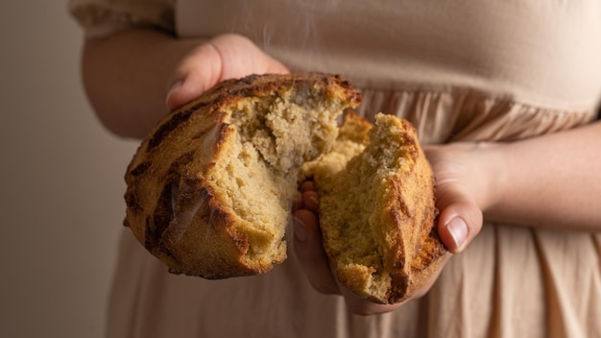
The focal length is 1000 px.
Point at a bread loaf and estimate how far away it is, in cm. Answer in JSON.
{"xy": [256, 175], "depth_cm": 66.7}
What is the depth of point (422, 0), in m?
0.797
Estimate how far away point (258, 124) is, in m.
0.681
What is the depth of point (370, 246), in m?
0.655
